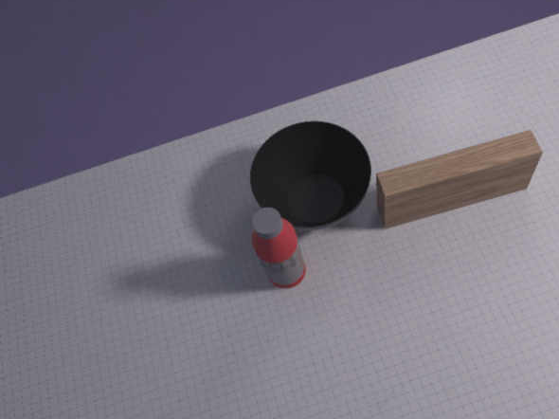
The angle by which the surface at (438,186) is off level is 89 deg.
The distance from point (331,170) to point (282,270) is 17 cm.
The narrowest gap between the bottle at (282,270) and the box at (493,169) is 11 cm.
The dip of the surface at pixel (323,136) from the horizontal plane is 66 deg.
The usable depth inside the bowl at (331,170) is 7 cm.
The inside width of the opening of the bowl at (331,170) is 14 cm.
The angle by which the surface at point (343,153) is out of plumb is 29 deg.
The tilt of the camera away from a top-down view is 28 deg.
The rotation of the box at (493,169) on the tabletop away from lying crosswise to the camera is 13 deg.
